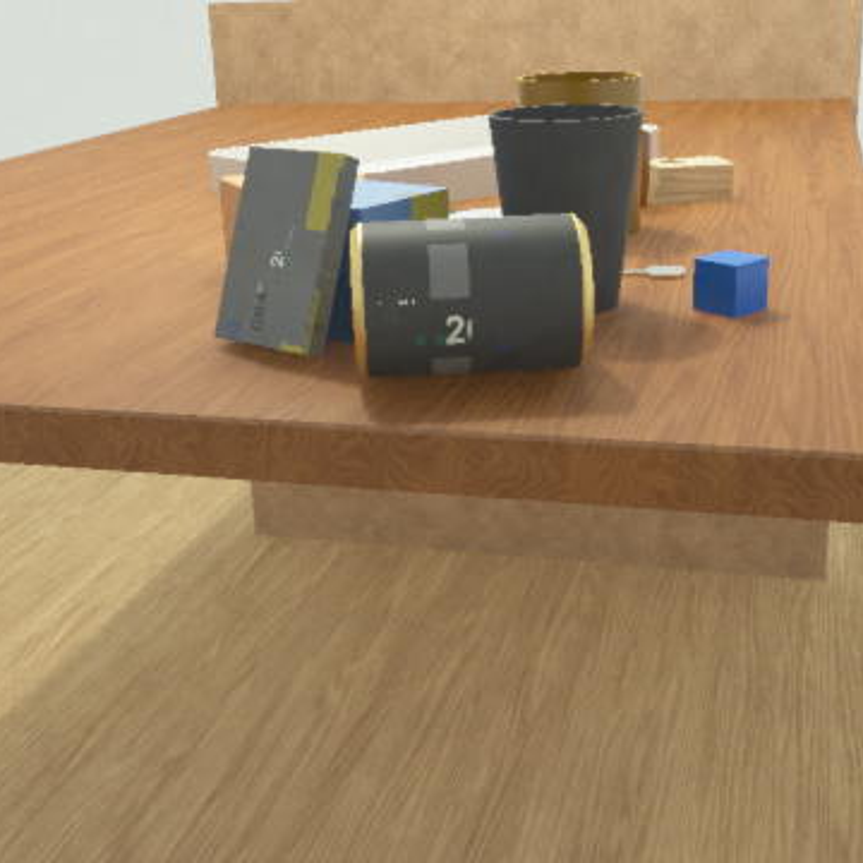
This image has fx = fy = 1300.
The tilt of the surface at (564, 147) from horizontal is 83°.
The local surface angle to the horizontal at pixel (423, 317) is 90°.
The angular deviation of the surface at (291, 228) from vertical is 22°.
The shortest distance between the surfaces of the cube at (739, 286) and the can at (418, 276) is 100 mm.
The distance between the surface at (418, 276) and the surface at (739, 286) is 211 mm.
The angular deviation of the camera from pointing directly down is 70°.
